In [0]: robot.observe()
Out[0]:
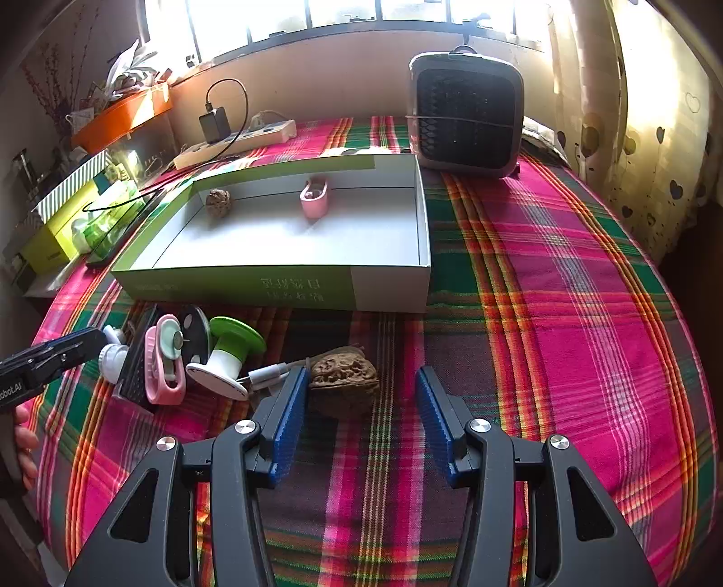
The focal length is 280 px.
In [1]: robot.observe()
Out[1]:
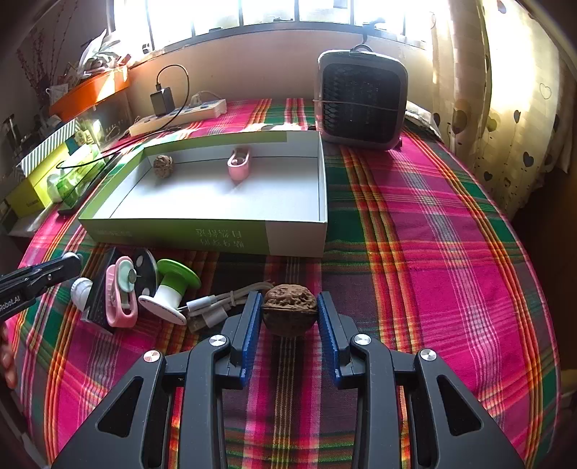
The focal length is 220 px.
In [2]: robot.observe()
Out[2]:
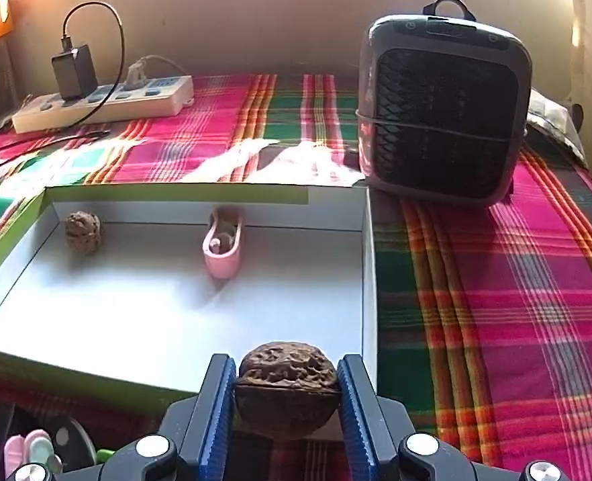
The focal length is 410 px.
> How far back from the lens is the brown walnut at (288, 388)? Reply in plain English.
Estimated at 10.4 cm.
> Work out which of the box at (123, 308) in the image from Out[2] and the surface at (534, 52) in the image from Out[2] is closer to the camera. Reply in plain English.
That's the box at (123, 308) in the image from Out[2].
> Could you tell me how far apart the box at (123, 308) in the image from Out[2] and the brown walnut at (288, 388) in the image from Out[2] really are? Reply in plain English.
Roughly 15.9 cm.
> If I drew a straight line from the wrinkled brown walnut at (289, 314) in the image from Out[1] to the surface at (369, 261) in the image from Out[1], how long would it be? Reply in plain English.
Approximately 8.0 cm.
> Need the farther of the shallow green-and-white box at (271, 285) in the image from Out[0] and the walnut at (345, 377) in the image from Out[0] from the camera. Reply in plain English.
I'd go with the shallow green-and-white box.
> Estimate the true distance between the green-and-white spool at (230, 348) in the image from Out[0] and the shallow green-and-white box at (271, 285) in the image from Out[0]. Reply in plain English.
Around 4.2 cm.
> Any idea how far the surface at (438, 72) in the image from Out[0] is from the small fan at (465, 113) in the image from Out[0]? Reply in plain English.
Best guess: 4.8 cm.
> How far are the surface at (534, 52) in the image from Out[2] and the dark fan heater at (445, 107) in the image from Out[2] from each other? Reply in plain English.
~40.4 cm
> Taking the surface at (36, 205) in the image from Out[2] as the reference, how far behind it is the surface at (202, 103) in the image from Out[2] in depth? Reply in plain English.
Looks like 20.4 cm.
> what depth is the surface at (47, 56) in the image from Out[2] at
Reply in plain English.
The depth is 55.1 cm.
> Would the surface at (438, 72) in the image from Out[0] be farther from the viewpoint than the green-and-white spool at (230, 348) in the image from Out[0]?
Yep.
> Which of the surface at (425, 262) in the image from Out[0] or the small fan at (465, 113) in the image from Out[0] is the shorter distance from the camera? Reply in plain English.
The surface at (425, 262) in the image from Out[0] is closest.
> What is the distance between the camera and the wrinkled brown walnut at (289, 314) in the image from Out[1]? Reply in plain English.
Maybe 10.6 cm.
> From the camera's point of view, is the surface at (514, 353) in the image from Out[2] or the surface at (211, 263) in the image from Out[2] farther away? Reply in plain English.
The surface at (211, 263) in the image from Out[2] lies farther out.
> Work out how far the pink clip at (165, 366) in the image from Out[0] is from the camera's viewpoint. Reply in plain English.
11.8 cm, roughly.
